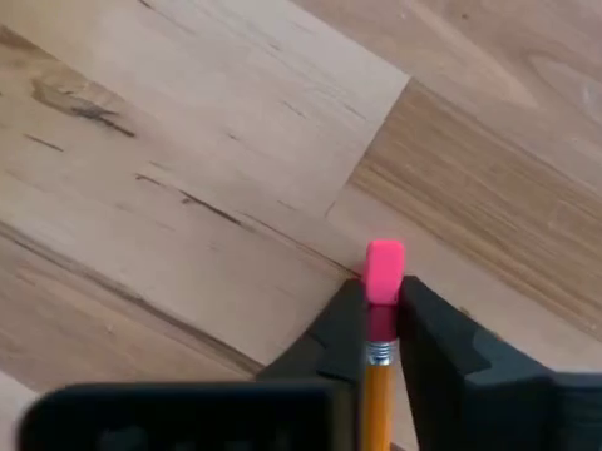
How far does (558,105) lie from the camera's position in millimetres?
92

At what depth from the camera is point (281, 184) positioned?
10.2 cm

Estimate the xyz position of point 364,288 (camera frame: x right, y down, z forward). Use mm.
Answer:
(15, 15, 97)

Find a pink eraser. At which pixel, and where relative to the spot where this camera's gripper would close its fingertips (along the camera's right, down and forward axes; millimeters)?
(384, 271), offset (-2, -8, -12)

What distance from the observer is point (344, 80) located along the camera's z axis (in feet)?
0.318

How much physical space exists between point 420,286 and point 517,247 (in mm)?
27

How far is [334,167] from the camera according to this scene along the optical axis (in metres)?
0.100

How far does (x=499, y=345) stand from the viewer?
65mm

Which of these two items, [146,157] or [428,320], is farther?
[146,157]

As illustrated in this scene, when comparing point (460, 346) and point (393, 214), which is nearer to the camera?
point (460, 346)

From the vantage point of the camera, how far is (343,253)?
4.04 inches

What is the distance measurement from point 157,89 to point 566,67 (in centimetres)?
9.9

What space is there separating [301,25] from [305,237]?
51 mm

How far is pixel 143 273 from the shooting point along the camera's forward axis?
10.9cm

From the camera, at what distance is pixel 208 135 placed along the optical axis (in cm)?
10.3

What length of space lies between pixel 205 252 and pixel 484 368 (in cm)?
7.2

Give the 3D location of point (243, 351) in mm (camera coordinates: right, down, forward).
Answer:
(-15, 33, 109)
